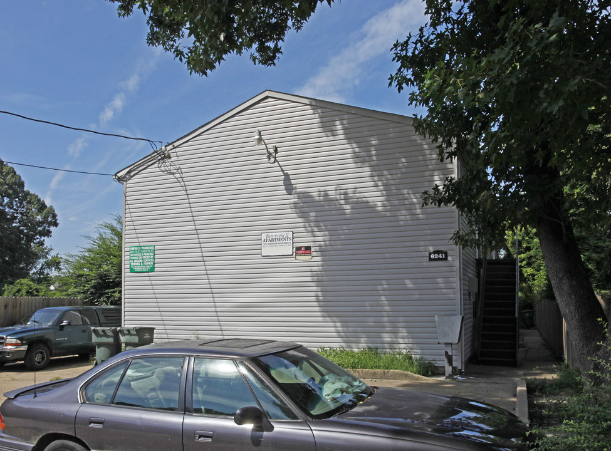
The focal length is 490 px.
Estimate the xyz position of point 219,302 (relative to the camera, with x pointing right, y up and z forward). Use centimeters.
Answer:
(-233, -210, 1341)

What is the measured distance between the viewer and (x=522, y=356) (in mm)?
14039

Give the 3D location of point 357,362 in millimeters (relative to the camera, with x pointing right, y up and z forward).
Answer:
(1176, -3110, 11188)

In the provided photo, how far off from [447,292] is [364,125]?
451 cm

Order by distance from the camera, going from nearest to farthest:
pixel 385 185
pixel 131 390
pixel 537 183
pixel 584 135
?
pixel 131 390
pixel 584 135
pixel 537 183
pixel 385 185

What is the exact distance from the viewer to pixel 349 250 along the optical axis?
12.1 meters

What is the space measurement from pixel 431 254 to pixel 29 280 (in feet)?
67.2

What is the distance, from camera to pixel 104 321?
15.1m

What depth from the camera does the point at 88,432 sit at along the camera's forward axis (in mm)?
4062

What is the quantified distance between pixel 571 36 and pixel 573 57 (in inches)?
16.1

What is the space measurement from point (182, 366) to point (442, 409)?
7.12 ft

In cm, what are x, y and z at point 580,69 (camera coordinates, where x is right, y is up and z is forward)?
(284, 162, 511)

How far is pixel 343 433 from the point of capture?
11.2 ft

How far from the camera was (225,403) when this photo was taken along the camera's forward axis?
383 centimetres

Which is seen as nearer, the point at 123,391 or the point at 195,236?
the point at 123,391

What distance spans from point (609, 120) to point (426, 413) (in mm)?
4004

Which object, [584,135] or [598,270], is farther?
[598,270]

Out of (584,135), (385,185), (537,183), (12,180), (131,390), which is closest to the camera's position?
(131,390)

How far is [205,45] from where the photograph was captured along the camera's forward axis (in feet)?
24.8

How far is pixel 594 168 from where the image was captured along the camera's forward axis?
6.97m

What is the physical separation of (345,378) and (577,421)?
2546 millimetres

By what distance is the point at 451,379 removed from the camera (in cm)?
1052

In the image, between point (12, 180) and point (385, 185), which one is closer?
point (385, 185)
